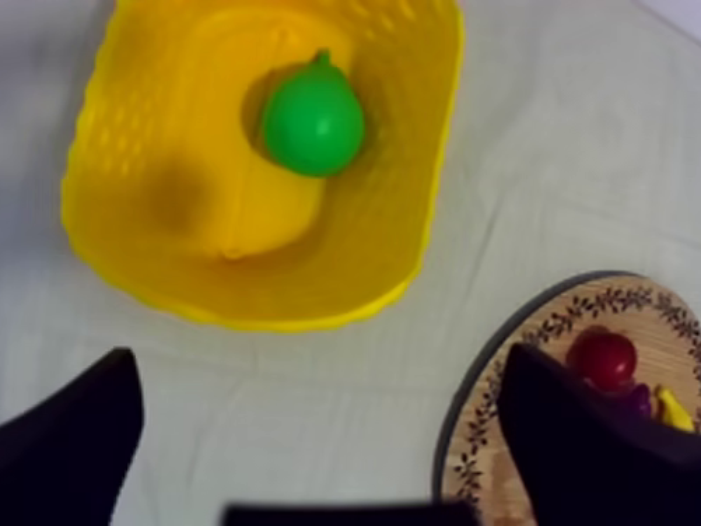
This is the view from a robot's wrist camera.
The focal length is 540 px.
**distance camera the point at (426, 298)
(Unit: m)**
0.41

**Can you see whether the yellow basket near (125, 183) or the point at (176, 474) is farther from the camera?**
point at (176, 474)

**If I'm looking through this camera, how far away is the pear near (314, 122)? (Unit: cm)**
32

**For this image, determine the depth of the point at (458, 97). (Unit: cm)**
41

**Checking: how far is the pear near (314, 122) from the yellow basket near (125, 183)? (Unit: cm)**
12

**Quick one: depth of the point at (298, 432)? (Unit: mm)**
394

